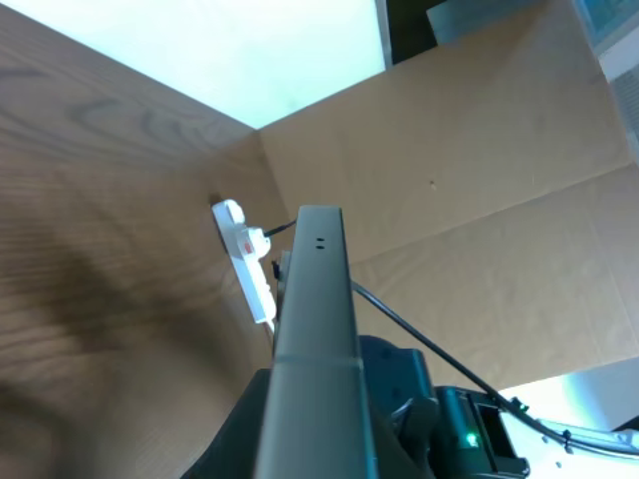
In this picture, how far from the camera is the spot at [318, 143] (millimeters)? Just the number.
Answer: 1088
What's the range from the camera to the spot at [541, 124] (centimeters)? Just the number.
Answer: 95.5
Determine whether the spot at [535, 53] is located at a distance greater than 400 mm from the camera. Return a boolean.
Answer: True
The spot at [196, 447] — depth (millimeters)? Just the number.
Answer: 450
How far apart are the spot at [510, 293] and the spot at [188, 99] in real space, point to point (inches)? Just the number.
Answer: 31.9
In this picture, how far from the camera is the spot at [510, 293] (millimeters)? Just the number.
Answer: 1007
